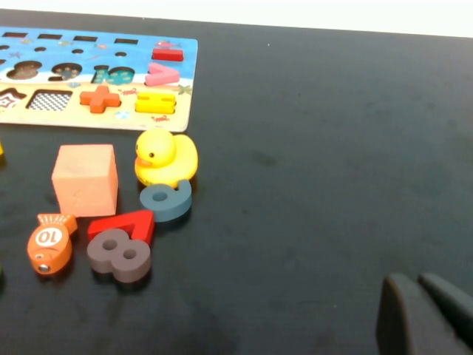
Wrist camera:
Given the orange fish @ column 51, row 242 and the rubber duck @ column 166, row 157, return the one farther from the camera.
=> The rubber duck.
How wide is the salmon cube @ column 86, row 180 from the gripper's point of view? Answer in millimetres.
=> 45 millimetres.
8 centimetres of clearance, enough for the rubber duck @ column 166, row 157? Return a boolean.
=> True
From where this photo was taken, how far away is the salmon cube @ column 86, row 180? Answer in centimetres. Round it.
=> 29 centimetres.
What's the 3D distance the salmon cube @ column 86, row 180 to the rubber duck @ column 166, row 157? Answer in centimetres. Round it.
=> 6 centimetres.
